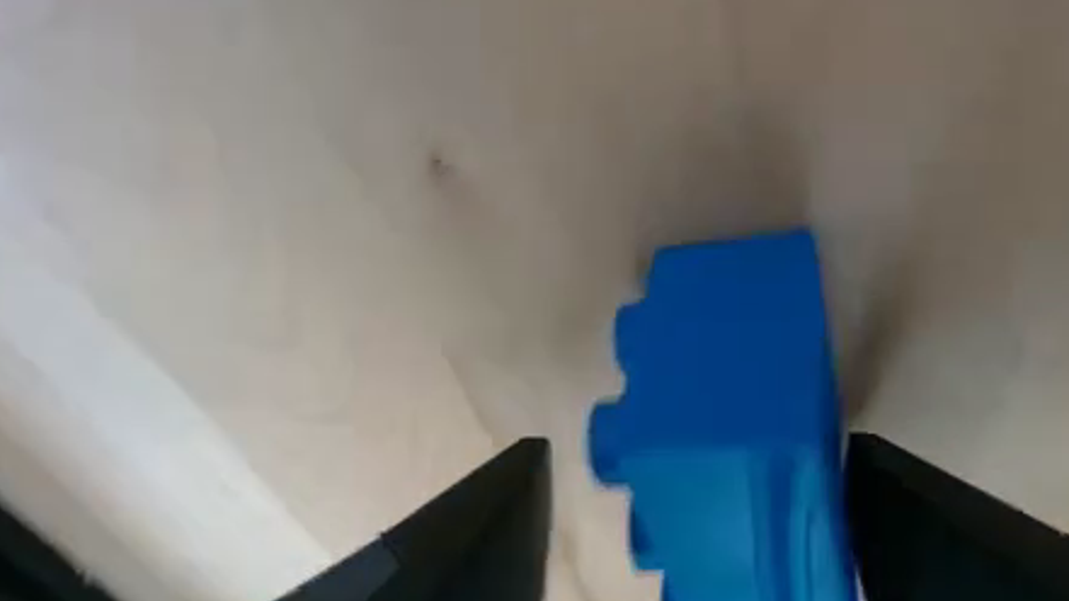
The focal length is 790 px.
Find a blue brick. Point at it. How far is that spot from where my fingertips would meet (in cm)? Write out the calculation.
Where the fingertips would meet: at (714, 472), depth ~ 11.0 cm
Blue brick: at (725, 495), depth ~ 7.8 cm
Ahead = object depth - fingertip depth = 7.8 - 11.0 = -3.2 cm
Right of the fingertips ~ -0.2 cm
Down from the fingertips ~ -0.3 cm
Distance = sqrt(ahead**2 + right**2 + down**2) = sqrt((-3.2)**2 + (-0.2)**2 + (-0.3)**2) = 3.2 cm
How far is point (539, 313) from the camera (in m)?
0.105
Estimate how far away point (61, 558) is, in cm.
16.6
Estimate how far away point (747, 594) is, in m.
0.086
